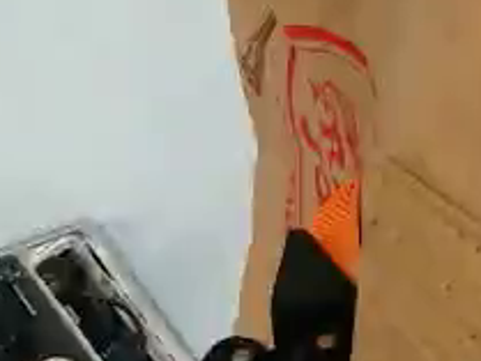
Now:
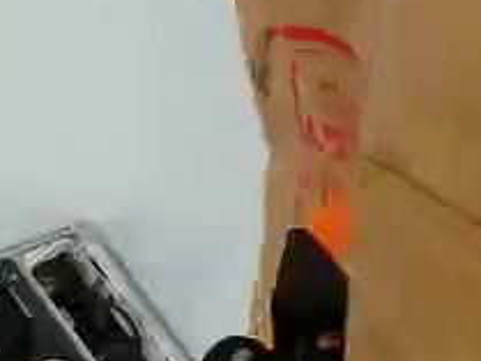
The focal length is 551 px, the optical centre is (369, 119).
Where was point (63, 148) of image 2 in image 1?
[191, 124]
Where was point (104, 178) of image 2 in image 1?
[233, 153]
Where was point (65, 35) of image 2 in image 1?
[190, 14]
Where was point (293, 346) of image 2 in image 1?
on the gripper
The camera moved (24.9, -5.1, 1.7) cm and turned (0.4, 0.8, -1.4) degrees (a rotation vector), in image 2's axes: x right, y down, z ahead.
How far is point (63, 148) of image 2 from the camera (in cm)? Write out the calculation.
Match in image 1: (191, 124)
Lens distortion: small
Corrected for the turn = (191, 124) rotated by (-0.4, -0.8, 1.4) degrees = (182, 123)
Shift in x = 182 − 63 = 119 px
Pixels from centre = 182 − 369 = -187 px
Depth = (focal length × move right − pixels from centre × move ahead) ÷ shift = (551 × 24.9 − (-187) × 1.7) ÷ 119 = (13719.9 − (-317.9)) ÷ 119 = 14037.8 ÷ 119 = 118.0 cm
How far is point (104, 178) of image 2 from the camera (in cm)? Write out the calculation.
Match in image 1: (233, 153)
Lens distortion: small
Corrected for the turn = (233, 153) rotated by (-0.4, -0.8, 1.4) degrees = (224, 154)
Shift in x = 224 − 104 = 120 px
Pixels from centre = 224 − 369 = -145 px
Depth = (focal length × move right − pixels from centre × move ahead) ÷ shift = (551 × 24.9 − (-145) × 1.7) ÷ 120 = (13719.9 − (-246.5)) ÷ 120 = 13966.4 ÷ 120 = 116.4 cm
